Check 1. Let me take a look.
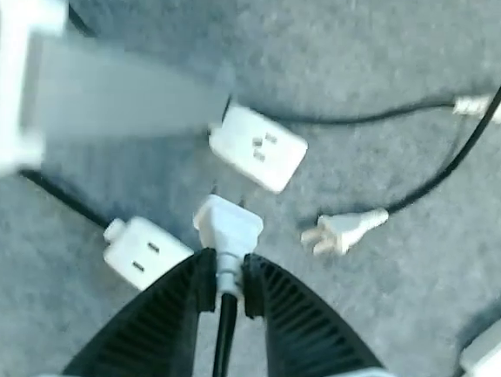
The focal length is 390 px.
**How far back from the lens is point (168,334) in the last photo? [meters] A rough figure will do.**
0.09

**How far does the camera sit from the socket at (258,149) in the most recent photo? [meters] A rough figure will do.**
0.21

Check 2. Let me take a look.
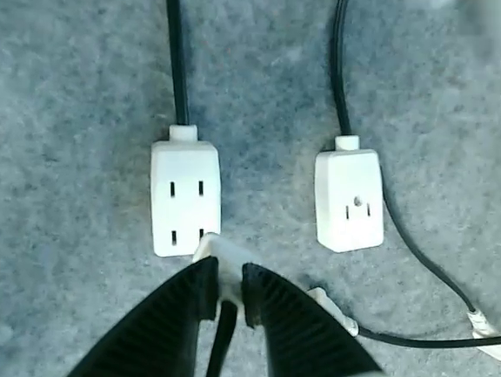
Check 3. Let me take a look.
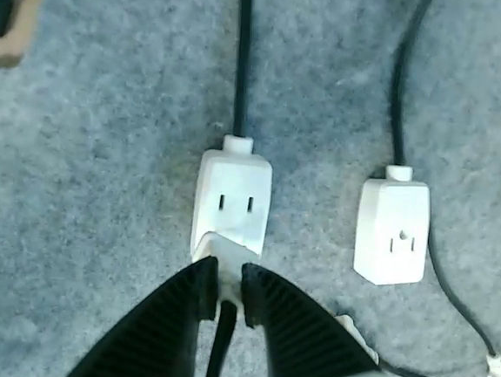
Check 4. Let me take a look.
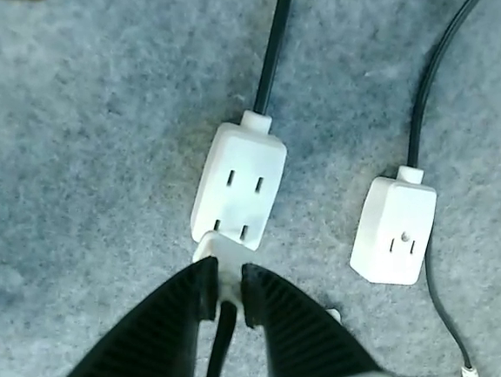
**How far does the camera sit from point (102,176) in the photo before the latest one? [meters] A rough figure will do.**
0.16

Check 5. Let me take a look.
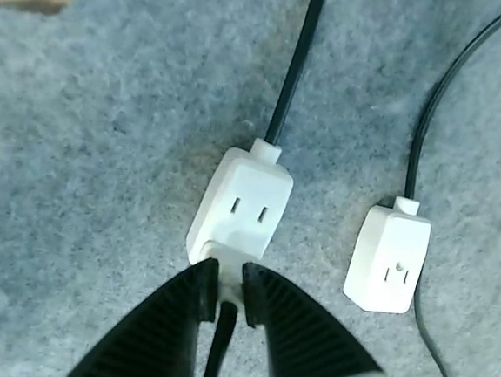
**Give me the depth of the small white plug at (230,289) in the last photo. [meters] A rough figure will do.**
0.12

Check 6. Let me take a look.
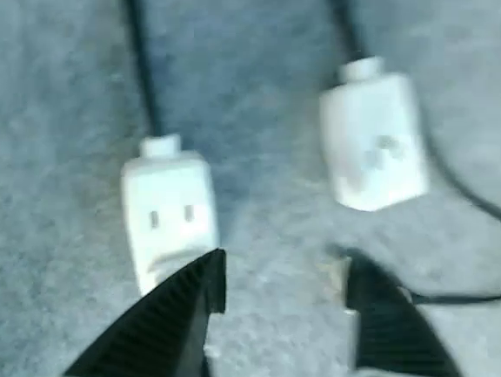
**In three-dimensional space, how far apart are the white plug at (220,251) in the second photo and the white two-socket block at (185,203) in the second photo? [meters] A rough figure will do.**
0.04

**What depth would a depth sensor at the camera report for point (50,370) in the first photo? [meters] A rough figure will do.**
0.20

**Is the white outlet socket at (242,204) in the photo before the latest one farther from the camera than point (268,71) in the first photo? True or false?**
false

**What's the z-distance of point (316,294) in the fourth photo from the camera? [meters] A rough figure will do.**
0.22

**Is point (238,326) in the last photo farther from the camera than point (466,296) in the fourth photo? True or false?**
false

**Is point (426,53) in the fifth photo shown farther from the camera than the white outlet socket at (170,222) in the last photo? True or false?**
true

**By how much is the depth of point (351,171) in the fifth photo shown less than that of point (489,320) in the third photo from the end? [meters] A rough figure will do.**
0.08

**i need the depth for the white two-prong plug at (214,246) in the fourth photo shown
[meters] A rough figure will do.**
0.14

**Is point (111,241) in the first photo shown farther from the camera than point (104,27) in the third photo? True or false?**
true

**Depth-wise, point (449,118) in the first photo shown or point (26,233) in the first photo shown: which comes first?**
point (26,233) in the first photo shown

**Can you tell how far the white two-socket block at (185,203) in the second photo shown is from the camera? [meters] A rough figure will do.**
0.17

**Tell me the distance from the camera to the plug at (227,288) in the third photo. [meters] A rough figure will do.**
0.12

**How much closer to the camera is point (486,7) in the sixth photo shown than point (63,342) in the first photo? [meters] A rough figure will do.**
0.04

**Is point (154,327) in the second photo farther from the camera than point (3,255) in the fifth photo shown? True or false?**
false

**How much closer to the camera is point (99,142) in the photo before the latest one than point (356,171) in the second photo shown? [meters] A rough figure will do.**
0.05

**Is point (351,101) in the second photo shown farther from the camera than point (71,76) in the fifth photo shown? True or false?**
true

